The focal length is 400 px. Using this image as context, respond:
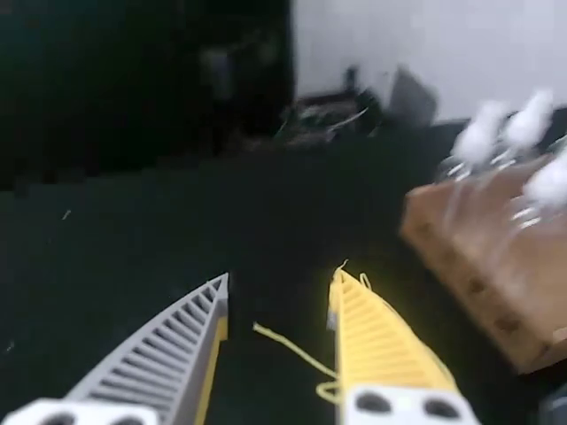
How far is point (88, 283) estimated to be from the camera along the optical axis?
1.163ft

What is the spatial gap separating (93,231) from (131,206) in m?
0.044

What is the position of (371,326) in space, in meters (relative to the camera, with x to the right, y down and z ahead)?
(0.025, 0.030, 0.101)

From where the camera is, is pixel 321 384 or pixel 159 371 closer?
pixel 159 371

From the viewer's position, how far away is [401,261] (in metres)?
0.349

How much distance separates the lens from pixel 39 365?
11.93 inches

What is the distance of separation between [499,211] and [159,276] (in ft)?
0.944

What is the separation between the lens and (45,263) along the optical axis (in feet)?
1.228

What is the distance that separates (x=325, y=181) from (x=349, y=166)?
0.119ft

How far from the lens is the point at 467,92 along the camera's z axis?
980mm

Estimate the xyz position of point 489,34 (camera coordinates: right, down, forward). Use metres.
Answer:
(0.465, -0.373, 0.866)

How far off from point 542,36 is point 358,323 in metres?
0.916

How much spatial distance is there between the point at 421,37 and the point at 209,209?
34.50 inches

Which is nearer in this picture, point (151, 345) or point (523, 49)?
point (151, 345)

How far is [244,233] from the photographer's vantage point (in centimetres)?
38.4

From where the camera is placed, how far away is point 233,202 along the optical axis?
0.416 meters

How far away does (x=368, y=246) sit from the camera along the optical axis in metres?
0.363

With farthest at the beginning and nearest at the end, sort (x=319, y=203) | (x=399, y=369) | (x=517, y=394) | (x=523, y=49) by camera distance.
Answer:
1. (x=523, y=49)
2. (x=319, y=203)
3. (x=517, y=394)
4. (x=399, y=369)

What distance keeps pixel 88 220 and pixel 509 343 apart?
1.259 feet

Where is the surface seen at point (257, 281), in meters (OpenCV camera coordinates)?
(-0.013, 0.063, 0.344)

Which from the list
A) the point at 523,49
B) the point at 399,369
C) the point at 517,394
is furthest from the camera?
the point at 523,49

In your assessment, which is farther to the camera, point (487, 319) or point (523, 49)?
point (523, 49)

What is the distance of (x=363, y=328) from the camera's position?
0.101m
